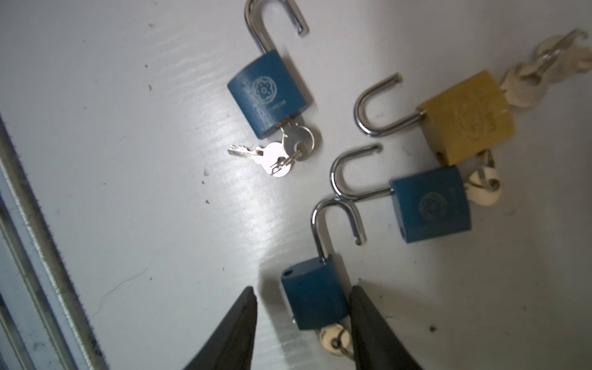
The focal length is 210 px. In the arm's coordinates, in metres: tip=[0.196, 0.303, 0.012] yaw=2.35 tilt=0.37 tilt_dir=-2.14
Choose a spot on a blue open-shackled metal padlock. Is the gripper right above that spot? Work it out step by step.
Blue open-shackled metal padlock: at (315, 297)
Where the gripper would land: (301, 298)
Offset right in the image ≈ 0.006 m
Offset up in the image ≈ 0.002 m
Image right, in the arm's axes = (cos(yaw), sin(yaw)) = (cos(2.35), sin(2.35)) = (-0.703, 0.711)
Image up, in the arm's axes = (-sin(yaw), cos(yaw)) = (-0.711, -0.703)
Move = offset right × image right + offset up × image up = 0.006 × (-0.703, 0.711) + 0.002 × (-0.711, -0.703) = (-0.006, 0.003) m
Target = tip + move = (0.196, 0.303) + (-0.006, 0.003) = (0.190, 0.306) m
Distance to move = √((-0.006)² + 0.003²) = 0.007 m
Lined up (within 0.02 m)? 0.007 < 0.02, so yes
